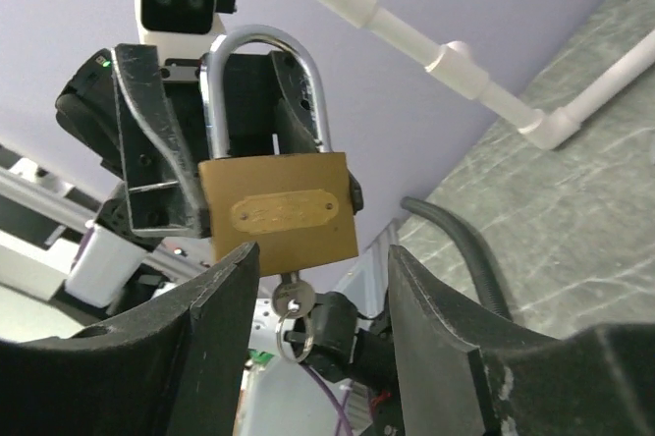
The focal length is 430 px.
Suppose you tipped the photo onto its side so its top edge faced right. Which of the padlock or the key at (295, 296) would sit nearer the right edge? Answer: the padlock
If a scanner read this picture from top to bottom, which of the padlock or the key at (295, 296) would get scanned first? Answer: the padlock
